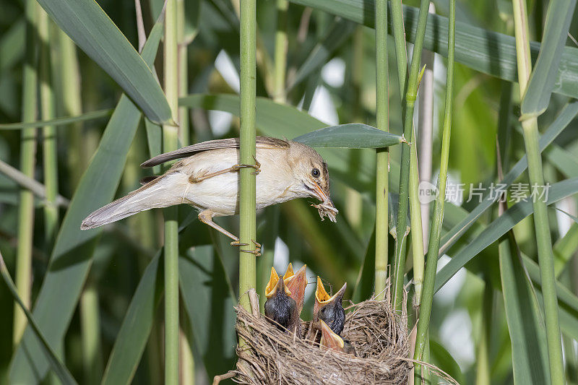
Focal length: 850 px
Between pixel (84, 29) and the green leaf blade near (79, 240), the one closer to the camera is pixel (84, 29).
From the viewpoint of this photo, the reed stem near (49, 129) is 18.0 inches away.
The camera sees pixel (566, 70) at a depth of 14.6 inches.
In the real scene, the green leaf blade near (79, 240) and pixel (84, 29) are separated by 4.3 inches, point to point.
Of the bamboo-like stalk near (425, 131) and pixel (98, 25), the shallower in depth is pixel (98, 25).
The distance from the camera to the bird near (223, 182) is 15.3 inches.
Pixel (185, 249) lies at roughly 17.1 inches from the camera.
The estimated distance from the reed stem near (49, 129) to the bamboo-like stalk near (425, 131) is 7.9 inches.
